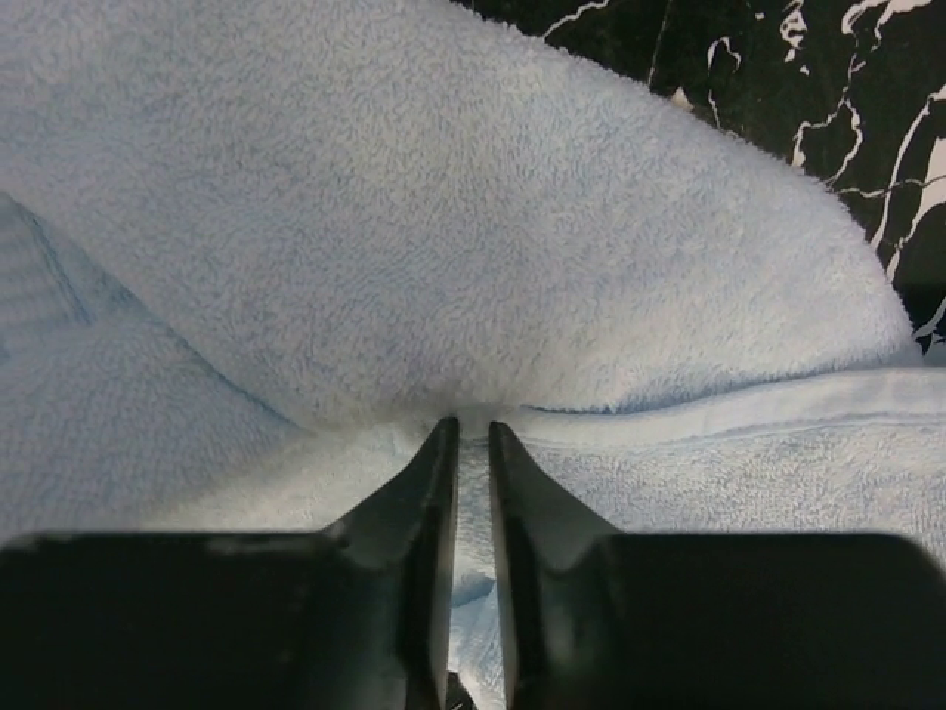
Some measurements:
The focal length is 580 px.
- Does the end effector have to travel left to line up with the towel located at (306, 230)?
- Yes.
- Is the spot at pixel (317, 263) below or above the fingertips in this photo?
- Above.
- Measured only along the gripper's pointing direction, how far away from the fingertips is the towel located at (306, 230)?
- 1.4 cm.
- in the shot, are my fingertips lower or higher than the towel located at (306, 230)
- Lower.
